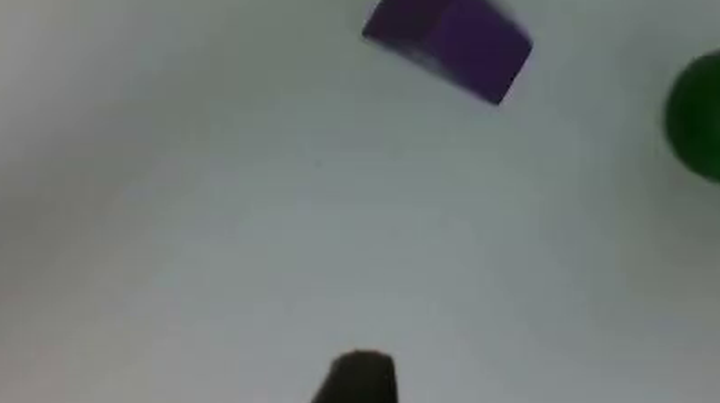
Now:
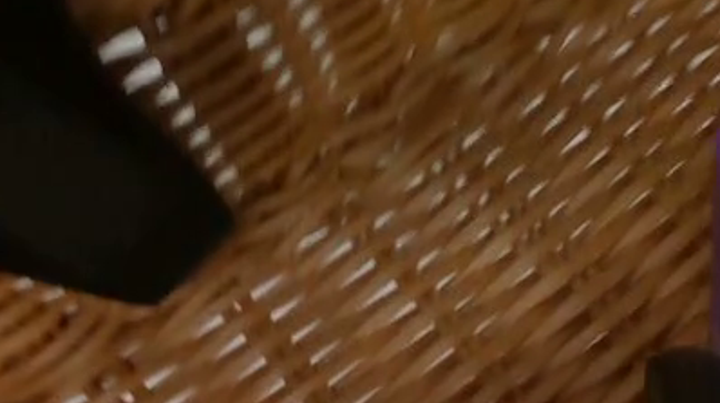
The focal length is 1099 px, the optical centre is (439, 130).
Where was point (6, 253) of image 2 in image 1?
moved
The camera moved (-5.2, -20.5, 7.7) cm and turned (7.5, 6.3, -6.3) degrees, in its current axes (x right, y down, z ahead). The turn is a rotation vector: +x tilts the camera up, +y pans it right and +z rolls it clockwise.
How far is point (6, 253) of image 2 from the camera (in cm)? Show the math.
Match in image 1: it moved, so can't triangulate
Estimated depth ≈ 16.5 cm
